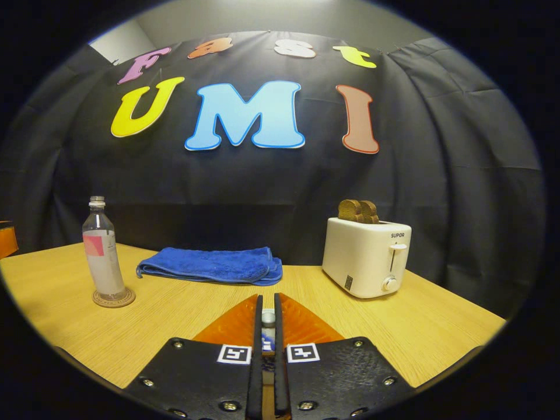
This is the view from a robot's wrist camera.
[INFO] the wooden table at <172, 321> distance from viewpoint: 7.7 inches
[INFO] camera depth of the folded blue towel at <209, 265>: 15.6 inches
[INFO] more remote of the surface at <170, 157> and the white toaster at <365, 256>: the surface at <170, 157>
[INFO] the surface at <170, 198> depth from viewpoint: 19.6 inches
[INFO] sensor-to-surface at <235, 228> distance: 20.3 inches
